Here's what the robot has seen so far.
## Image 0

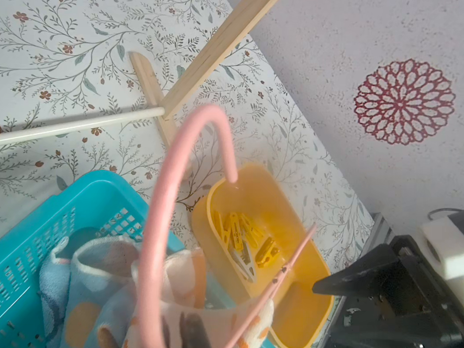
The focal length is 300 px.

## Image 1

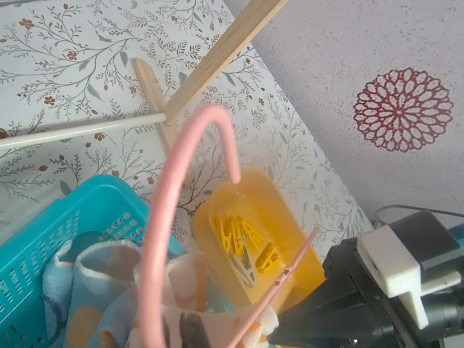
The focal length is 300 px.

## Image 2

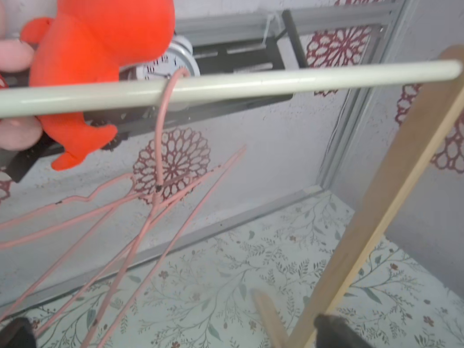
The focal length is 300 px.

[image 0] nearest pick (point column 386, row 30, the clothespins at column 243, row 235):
the clothespins at column 243, row 235
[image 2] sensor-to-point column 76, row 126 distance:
26 centimetres
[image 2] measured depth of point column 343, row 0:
56 centimetres
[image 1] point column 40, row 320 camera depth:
29 centimetres
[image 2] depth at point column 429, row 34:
63 centimetres
